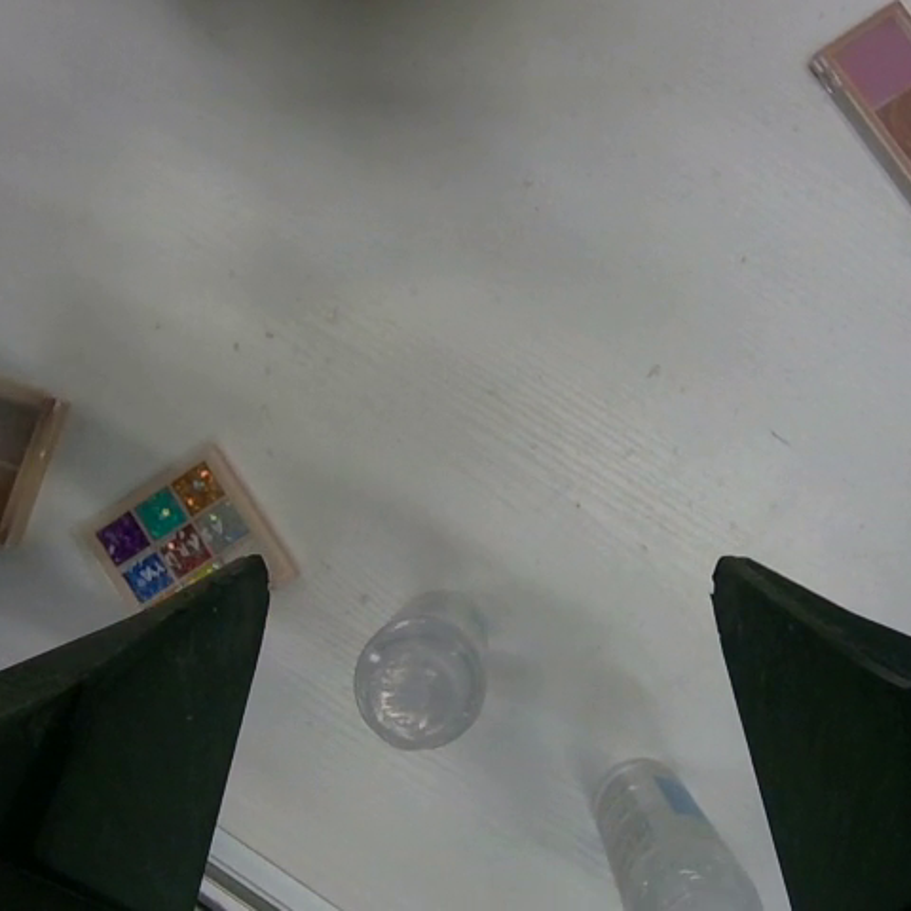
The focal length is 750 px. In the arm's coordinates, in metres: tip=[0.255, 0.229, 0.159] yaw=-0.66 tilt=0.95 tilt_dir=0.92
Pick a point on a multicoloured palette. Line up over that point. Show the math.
Multicoloured palette: at (192, 520)
Spot straight below the gripper: (492, 558)
Gap right in the picture ≈ -0.128 m
Gap up in the picture ≈ 0.017 m
Picture right, in the arm's axes = (cos(yaw), sin(yaw)) = (cos(-0.66), sin(-0.66)) = (0.790, -0.613)
Picture up, in the arm's axes = (-sin(yaw), cos(yaw)) = (0.613, 0.790)
Move = gap right × picture right + gap up × picture up = -0.128 × (0.790, -0.613) + 0.017 × (0.613, 0.790) = (-0.091, 0.092) m
Target = tip + move = (0.255, 0.229) + (-0.091, 0.092) = (0.164, 0.321) m
Length of the move = √((-0.091)² + 0.092²) = 0.129 m
Lined up to begin with (within 0.02 m)? 0.129 ≥ 0.02, so no
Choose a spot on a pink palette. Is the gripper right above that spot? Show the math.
Pink palette: at (889, 80)
Spot straight below the gripper: (492, 558)
Gap right in the picture ≈ 0.181 m
Gap up in the picture ≈ 0.212 m
Picture right, in the arm's axes = (cos(yaw), sin(yaw)) = (cos(-0.66), sin(-0.66)) = (0.790, -0.613)
Picture up, in the arm's axes = (-sin(yaw), cos(yaw)) = (0.613, 0.790)
Move = gap right × picture right + gap up × picture up = 0.181 × (0.790, -0.613) + 0.212 × (0.613, 0.790) = (0.273, 0.057) m
Target = tip + move = (0.255, 0.229) + (0.273, 0.057) = (0.528, 0.286) m
Length of the move = √(0.273² + 0.057²) = 0.279 m
Lined up (within 0.02 m)? 0.279 ≥ 0.02, so no
